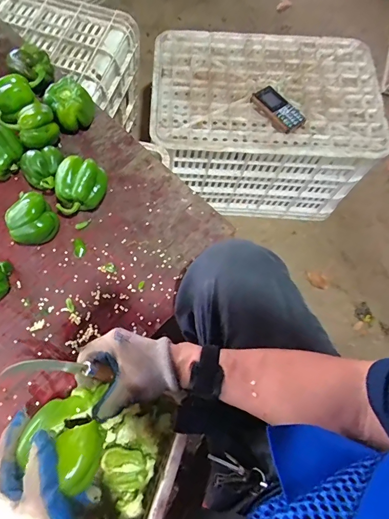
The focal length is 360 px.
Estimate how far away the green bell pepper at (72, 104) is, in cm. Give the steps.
Edges: (56, 81), (86, 129)
Actual size ≈ 10.2 cm
Size in the image = sqrt((86 - 56)^2 + (129 - 81)^2) = 57 px
Distance from the camera = focal length * actual size / size in the image = 360 * 10.2 / 57 = 64.4 cm
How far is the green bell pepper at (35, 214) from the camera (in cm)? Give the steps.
Edges: (4, 220), (59, 220)
Actual size ≈ 8.8 cm
Size in the image = 59 - 4 = 55 px
Distance from the camera = focal length * actual size / size in the image = 360 * 8.8 / 55 = 57.6 cm
